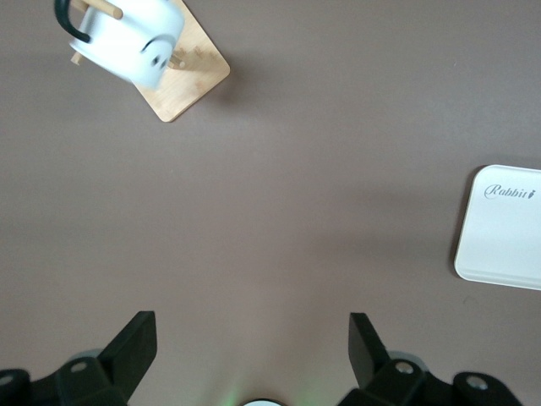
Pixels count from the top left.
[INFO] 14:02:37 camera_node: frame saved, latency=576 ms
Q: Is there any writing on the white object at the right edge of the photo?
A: Yes, there is writing on it.
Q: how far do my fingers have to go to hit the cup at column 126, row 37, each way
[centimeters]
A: 13.1 cm to the left, then 21.1 cm up, then 16.7 cm forward.
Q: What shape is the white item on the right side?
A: It looks like a rectangle with rounded corners, partly cut off by the photo's edge.
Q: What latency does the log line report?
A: The log line reports a latency of 576 ms.
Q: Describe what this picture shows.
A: A robot's black gripper fingers reach in from the bottom over a plain greyish-brown surface, with a light-coloured mug on a wooden rack at the top left and a white object marked "Rabbit" at the right.
